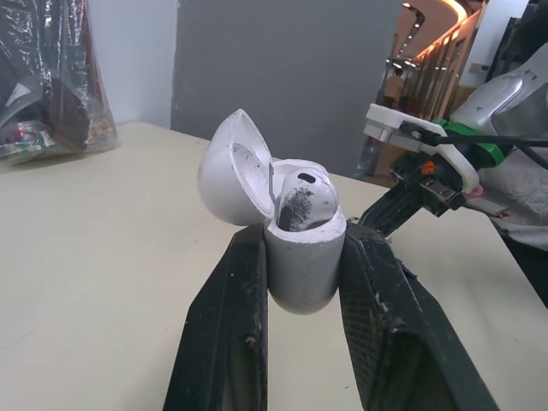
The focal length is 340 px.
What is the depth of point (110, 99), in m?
0.679
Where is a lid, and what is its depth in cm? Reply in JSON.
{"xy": [235, 173], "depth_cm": 7.5}
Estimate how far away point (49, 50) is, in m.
0.453
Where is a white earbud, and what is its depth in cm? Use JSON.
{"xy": [309, 199], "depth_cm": 8.0}
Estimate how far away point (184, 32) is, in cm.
81.3
